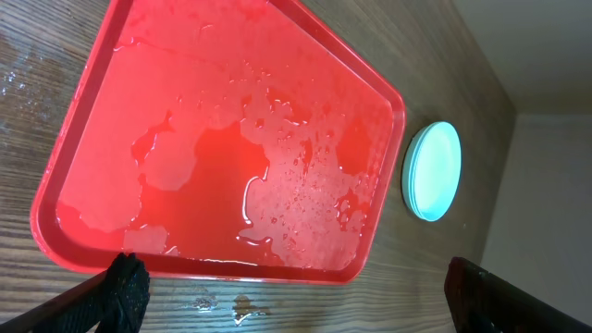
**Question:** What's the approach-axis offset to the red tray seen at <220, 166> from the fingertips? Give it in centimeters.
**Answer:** Around 19.9 centimeters

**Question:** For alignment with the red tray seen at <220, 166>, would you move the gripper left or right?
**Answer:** Left

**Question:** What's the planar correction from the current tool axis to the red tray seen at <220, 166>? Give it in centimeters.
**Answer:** 7.5 centimeters to the left, 5.8 centimeters down

